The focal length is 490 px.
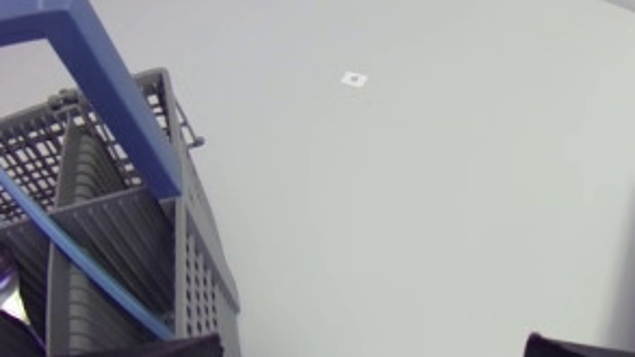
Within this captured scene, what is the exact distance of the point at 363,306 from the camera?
0.902ft

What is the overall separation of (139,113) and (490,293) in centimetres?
21.6

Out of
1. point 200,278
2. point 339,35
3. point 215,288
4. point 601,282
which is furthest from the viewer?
point 339,35

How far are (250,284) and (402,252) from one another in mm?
94

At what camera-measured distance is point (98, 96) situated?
155 mm

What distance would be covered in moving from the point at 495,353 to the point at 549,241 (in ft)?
0.287

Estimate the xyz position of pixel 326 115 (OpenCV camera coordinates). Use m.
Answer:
(0.006, -0.047, 0.370)

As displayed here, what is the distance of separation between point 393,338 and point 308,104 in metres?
0.193

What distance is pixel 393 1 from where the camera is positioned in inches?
18.31

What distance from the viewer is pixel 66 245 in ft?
0.628

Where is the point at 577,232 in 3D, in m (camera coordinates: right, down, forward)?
(0.171, 0.034, 0.292)

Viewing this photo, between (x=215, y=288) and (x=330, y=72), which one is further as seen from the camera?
(x=330, y=72)

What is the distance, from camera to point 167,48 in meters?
0.442

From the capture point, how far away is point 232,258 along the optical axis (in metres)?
0.301

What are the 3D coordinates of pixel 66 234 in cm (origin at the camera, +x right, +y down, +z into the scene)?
(-11.4, 2.3, 20.0)

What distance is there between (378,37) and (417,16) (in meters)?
0.053

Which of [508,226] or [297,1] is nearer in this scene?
[508,226]

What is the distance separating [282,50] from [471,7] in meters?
0.192

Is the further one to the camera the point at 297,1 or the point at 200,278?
the point at 297,1

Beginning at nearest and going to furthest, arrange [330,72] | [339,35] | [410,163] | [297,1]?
1. [410,163]
2. [330,72]
3. [339,35]
4. [297,1]

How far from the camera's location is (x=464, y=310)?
0.267 meters

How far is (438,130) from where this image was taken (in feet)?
1.162

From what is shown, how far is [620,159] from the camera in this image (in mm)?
328
